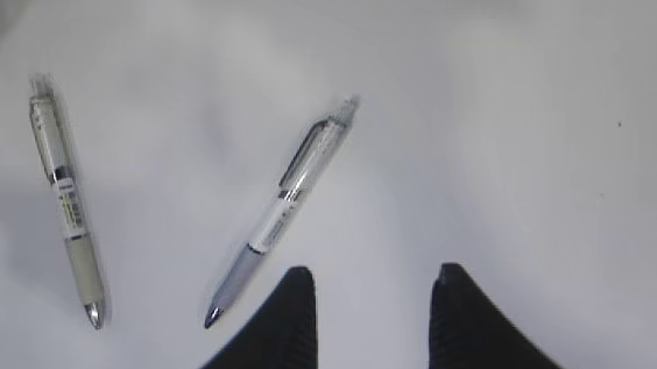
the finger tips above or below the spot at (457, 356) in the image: above
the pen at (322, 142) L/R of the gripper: left
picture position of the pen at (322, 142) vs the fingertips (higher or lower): higher
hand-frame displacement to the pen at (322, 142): 22 mm left, 41 mm down, 177 mm forward
